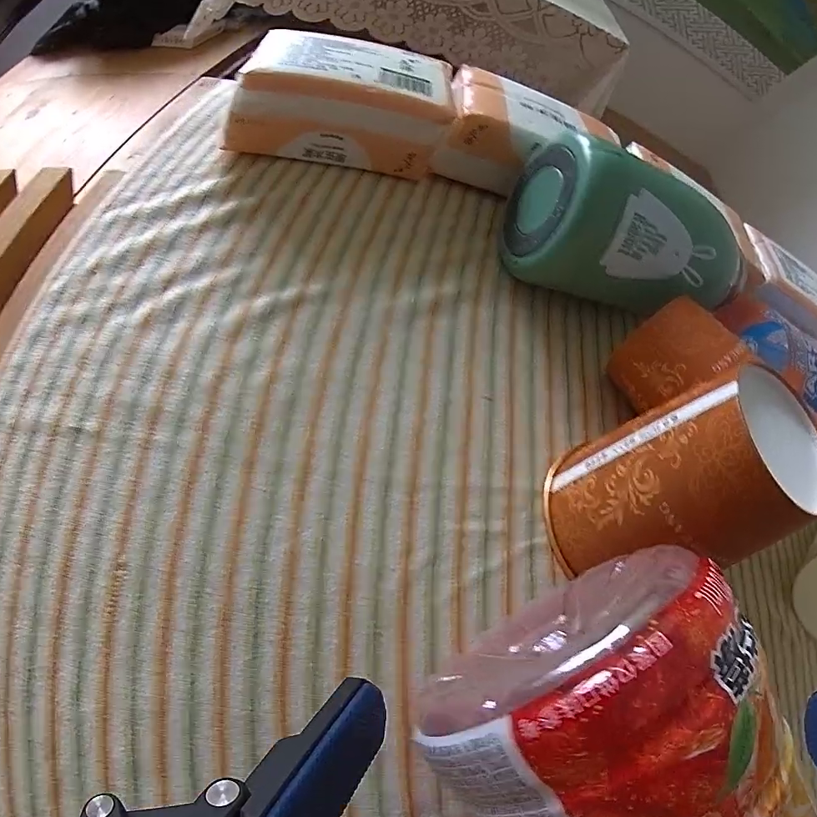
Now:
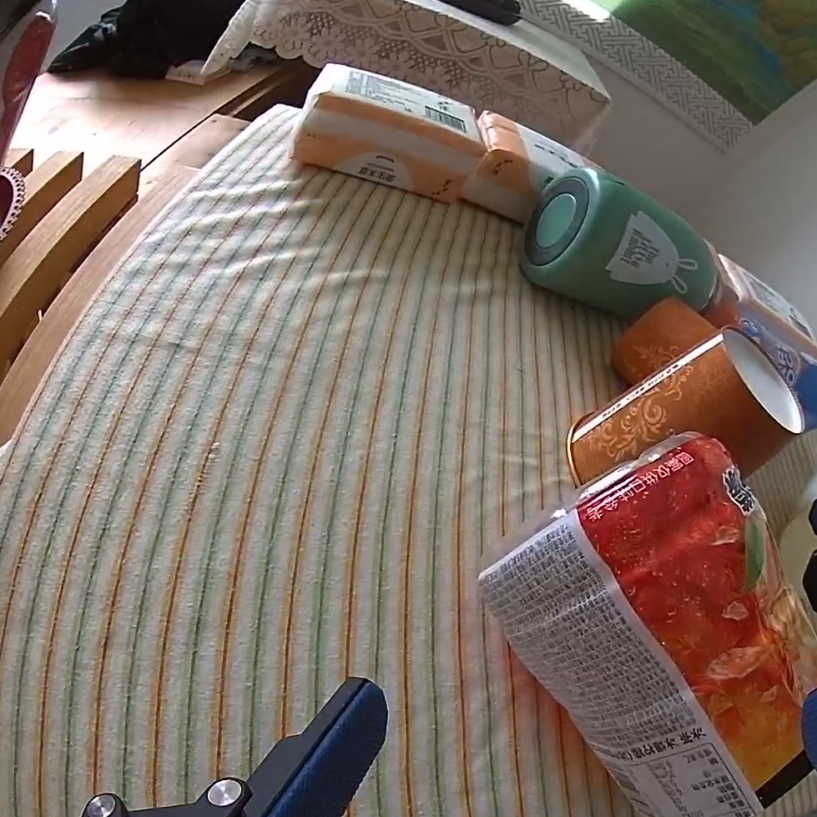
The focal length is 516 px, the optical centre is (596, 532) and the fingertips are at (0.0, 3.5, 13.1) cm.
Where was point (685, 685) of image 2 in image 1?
out of view
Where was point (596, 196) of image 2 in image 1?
[586, 173]
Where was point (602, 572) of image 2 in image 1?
[542, 791]
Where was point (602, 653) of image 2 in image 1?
out of view
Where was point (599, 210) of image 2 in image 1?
[589, 191]
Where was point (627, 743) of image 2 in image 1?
out of view
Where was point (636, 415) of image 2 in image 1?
[624, 476]
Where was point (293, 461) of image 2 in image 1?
[208, 568]
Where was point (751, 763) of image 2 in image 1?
out of view
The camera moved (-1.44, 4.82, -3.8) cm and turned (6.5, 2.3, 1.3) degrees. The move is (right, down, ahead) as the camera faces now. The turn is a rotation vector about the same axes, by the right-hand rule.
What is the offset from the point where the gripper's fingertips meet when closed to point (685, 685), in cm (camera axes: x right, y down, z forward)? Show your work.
Same point in image 1: out of view, so can't triangulate
Depth: about 12.0 cm
Right of the camera: about 2.2 cm
Down from the camera: about 3.7 cm
Offset = (right, down, depth) - fingertips = (2.2, 3.7, 12.0) - (0.0, 3.5, 13.1) = (2.2, 0.2, -1.1) cm
Between the fingers? maybe
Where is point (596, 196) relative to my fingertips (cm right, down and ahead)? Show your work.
Same point in image 1: (586, 173)
Lens distortion: too large to triangulate
Depth: about 22.3 cm
Right of the camera: about 0.0 cm
Down from the camera: about -17.2 cm
Offset = (right, down, depth) - fingertips = (0.0, -17.2, 22.3) - (0.0, 3.5, 13.1) = (0.0, -20.7, 9.2) cm
Between the fingers? no
